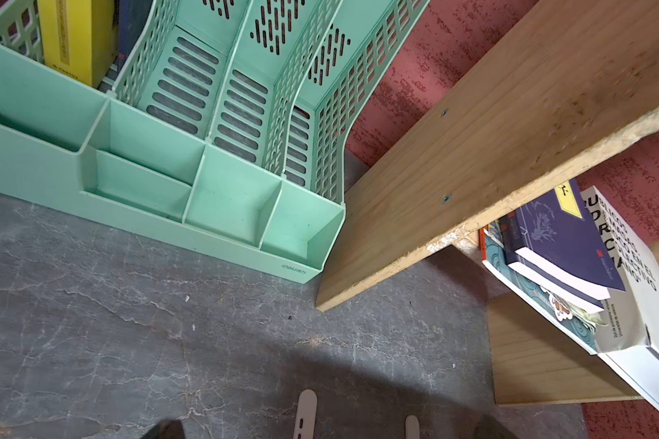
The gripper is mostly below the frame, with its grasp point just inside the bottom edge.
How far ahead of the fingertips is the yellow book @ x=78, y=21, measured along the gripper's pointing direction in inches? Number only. 10.4
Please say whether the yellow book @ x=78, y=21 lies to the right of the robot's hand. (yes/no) no
